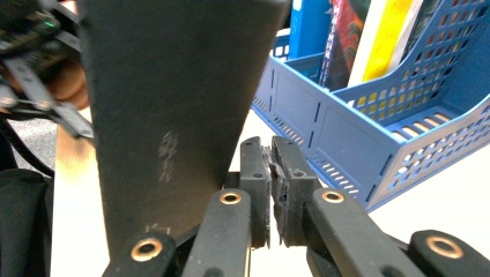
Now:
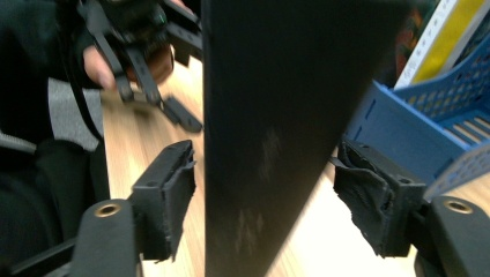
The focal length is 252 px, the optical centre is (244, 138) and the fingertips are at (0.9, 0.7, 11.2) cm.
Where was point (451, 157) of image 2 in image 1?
[390, 153]
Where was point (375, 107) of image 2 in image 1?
[320, 110]
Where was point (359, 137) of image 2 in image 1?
[313, 141]
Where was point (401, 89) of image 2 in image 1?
[345, 90]
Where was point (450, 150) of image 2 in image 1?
[389, 146]
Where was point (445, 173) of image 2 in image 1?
[387, 170]
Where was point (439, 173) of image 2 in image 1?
[383, 170]
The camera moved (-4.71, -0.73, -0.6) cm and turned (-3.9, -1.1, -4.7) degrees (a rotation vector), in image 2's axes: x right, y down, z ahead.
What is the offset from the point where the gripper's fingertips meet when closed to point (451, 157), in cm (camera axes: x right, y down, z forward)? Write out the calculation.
Same point in image 1: (390, 153)
Lens distortion: small
With the camera's turn undone = (390, 153) rotated by (3.9, 1.1, 4.7) degrees = (395, 148)
Parallax in x = 395 - 451 = -56 px
Pixels from centre = 395 - 244 = 151 px
Depth = (focal length * move right - pixels from centre * move ahead) / parallax = (252 * (-4.71) - 151 * (-0.6)) / (-56) = (-1186.92 - (-90.6)) / (-56) = -1096.32 / (-56) = 19.6 cm
Right of the camera ~ 16.3 cm
Down from the camera ~ 1.5 cm
From the fingertips = (right, down, depth) - fingertips = (16.3, 1.5, 19.6) - (0.9, 0.7, 11.2) = (15.4, 0.8, 8.4) cm
Between the fingers? no
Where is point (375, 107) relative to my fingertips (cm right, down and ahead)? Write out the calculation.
Same point in image 1: (320, 110)
Lens distortion: small
With the camera's turn undone = (320, 110) rotated by (3.9, 1.1, 4.7) degrees = (329, 99)
Parallax in x = 329 - 375 = -46 px
Pixels from centre = 329 - 244 = 85 px
Depth = (focal length * move right - pixels from centre * move ahead) / parallax = (252 * (-4.71) - 85 * (-0.6)) / (-46) = (-1186.92 - (-51)) / (-46) = -1135.92 / (-46) = 24.7 cm
Right of the camera = (x - centre x) * depth / focal length = (375 - 244) * 24.7 / 252 = 12.8 cm
Down from the camera = (y - centre y) * depth / focal length = (107 - 138) * 24.7 / 252 = -3.0 cm
From the fingertips = (right, down, depth) - fingertips = (12.8, -3.0, 24.7) - (0.9, 0.7, 11.2) = (11.9, -3.7, 13.5) cm
Between the fingers? no
